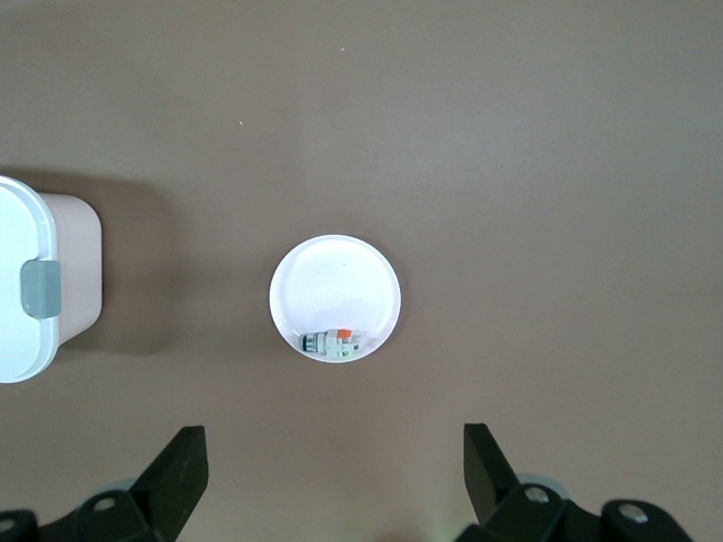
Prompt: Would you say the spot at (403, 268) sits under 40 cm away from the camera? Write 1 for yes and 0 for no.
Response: 0

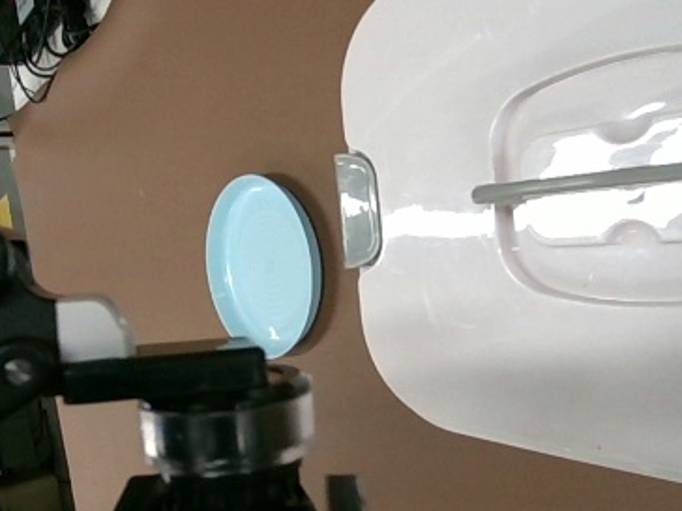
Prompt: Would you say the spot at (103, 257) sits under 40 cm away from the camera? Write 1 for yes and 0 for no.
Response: 0

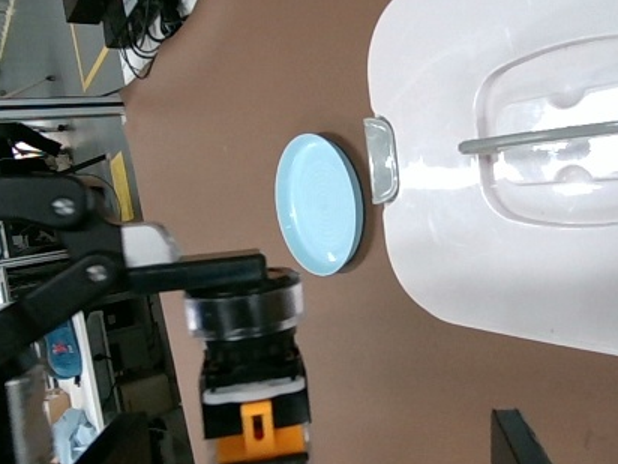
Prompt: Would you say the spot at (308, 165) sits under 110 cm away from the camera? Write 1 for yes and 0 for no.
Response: 1

